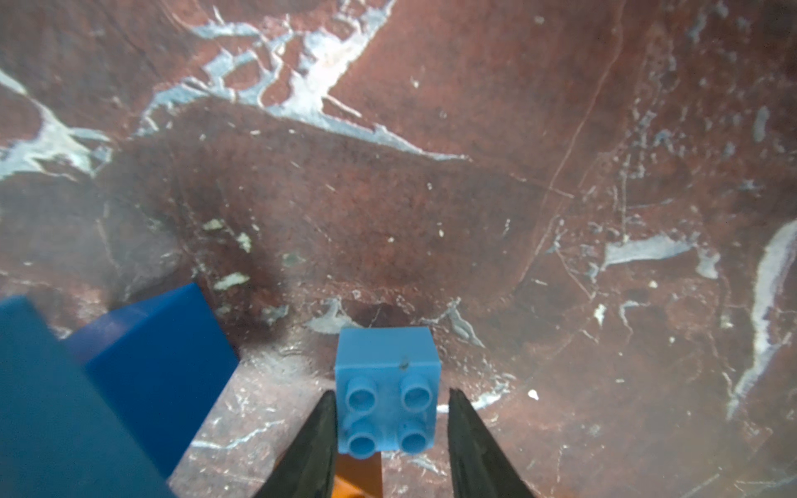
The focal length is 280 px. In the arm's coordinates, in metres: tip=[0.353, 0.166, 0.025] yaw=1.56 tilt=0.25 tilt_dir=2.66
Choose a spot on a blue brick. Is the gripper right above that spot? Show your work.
Blue brick: pixel (388, 360)
Where the gripper would land: (393, 404)
Gap right in the picture ≈ -0.002 m
Gap up in the picture ≈ 0.019 m
Picture right, in the arm's axes = (cos(yaw), sin(yaw)) = (cos(1.56), sin(1.56)) = (0.011, 1.000)
Picture up, in the arm's axes = (-sin(yaw), cos(yaw)) = (-1.000, 0.011)
Move = gap right × picture right + gap up × picture up = -0.002 × (0.011, 1.000) + 0.019 × (-1.000, 0.011) = (-0.019, -0.002) m
Target = tip + move = (0.353, 0.166) + (-0.019, -0.002) = (0.334, 0.164) m
Distance to move = √((-0.019)² + (-0.002)²) = 0.019 m
Lined up (within 0.02 m)? 0.019 < 0.02, so yes
